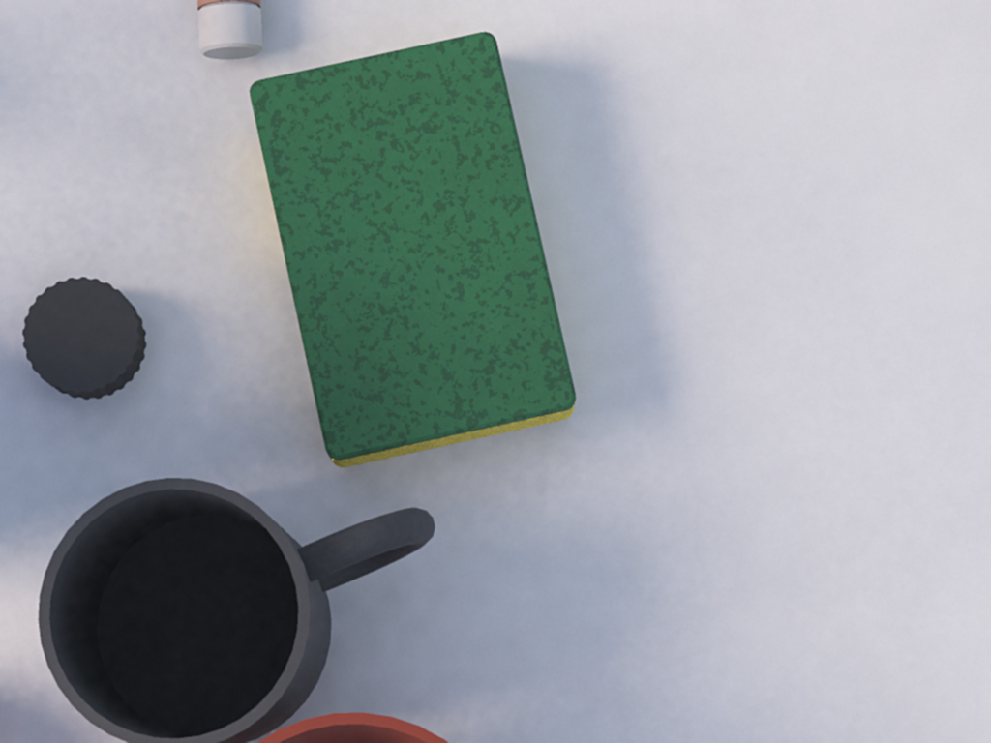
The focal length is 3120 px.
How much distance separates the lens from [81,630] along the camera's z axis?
2.876 feet

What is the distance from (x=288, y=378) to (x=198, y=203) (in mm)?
59

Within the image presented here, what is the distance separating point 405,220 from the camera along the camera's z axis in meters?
0.895

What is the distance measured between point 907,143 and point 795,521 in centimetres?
11.8

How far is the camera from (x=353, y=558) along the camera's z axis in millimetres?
831

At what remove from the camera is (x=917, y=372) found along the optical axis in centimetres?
92.2

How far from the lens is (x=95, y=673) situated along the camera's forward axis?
880 millimetres

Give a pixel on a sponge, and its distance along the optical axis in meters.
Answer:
(412,250), 0.894 meters

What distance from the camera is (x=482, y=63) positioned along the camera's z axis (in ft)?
2.953

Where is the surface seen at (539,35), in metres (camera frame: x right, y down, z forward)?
(0.013, -0.101, 0.934)

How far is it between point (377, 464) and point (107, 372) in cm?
8.4

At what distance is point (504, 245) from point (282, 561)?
0.374ft

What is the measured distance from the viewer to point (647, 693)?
2.990ft

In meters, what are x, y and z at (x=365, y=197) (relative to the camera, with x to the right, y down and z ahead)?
(-0.037, -0.050, 0.896)

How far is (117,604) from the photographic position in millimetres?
911
